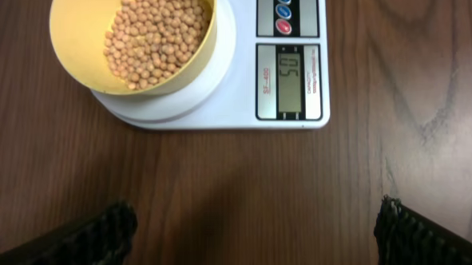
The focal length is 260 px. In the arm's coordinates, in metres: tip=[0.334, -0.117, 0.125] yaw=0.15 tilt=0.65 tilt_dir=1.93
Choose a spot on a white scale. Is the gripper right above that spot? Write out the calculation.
White scale: at (258, 89)
Where the gripper would land: (278, 192)
Gap right in the picture ≈ -0.016 m
Gap up in the picture ≈ 0.083 m
Picture right, in the arm's axes = (cos(yaw), sin(yaw)) = (cos(0.15), sin(0.15)) = (0.989, 0.149)
Picture up, in the arm's axes = (-sin(yaw), cos(yaw)) = (-0.149, 0.989)
Move = gap right × picture right + gap up × picture up = -0.016 × (0.989, 0.149) + 0.083 × (-0.149, 0.989) = (-0.028, 0.080) m
New position = tip + move = (0.334, -0.117) + (-0.028, 0.080) = (0.306, -0.037) m
Length of the move = √((-0.028)² + 0.080²) = 0.085 m
Lined up (within 0.02 m)? 0.085 ≥ 0.02, so no
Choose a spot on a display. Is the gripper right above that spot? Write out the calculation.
Display: at (290, 76)
Where the gripper would land: (278, 192)
Gap right in the picture ≈ 0.011 m
Gap up in the picture ≈ 0.095 m
Picture right, in the arm's axes = (cos(yaw), sin(yaw)) = (cos(0.15), sin(0.15)) = (0.989, 0.149)
Picture up, in the arm's axes = (-sin(yaw), cos(yaw)) = (-0.149, 0.989)
Move = gap right × picture right + gap up × picture up = 0.011 × (0.989, 0.149) + 0.095 × (-0.149, 0.989) = (-0.003, 0.096) m
New position = tip + move = (0.334, -0.117) + (-0.003, 0.096) = (0.331, -0.021) m
Length of the move = √((-0.003)² + 0.096²) = 0.096 m
Lined up (within 0.02 m)? 0.096 ≥ 0.02, so no
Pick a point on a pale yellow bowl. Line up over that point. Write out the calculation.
Pale yellow bowl: at (85, 5)
Where the gripper would land: (278, 192)
Gap right in the picture ≈ -0.141 m
Gap up in the picture ≈ 0.140 m
Picture right, in the arm's axes = (cos(yaw), sin(yaw)) = (cos(0.15), sin(0.15)) = (0.989, 0.149)
Picture up, in the arm's axes = (-sin(yaw), cos(yaw)) = (-0.149, 0.989)
Move = gap right × picture right + gap up × picture up = -0.141 × (0.989, 0.149) + 0.140 × (-0.149, 0.989) = (-0.160, 0.117) m
New position = tip + move = (0.334, -0.117) + (-0.160, 0.117) = (0.174, 0.000) m
Length of the move = √((-0.160)² + 0.117²) = 0.198 m
Lined up before moving (within 0.02 m)? 0.198 ≥ 0.02, so no
